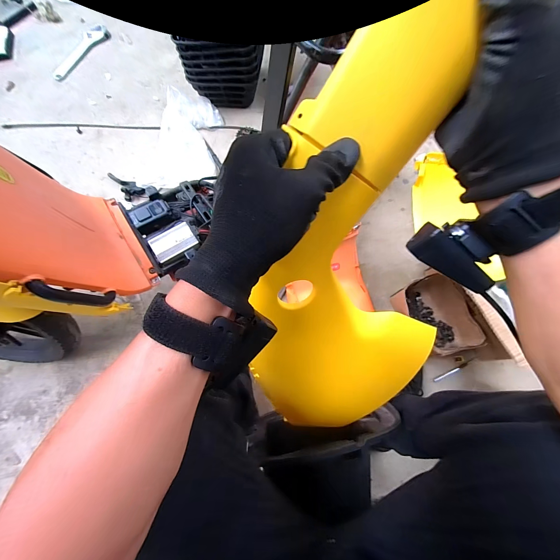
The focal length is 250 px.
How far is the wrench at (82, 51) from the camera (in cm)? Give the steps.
Edge pixels: (53, 75), (105, 27)
Real size parallel to the image plane: about 30.4 cm
Size in the image = sqrt((105 - 53)^2 + (75 - 27)^2) = 71 px
Depth = focal length * real size / size in the image = 250 * 30.4 / 71 = 107.0 cm
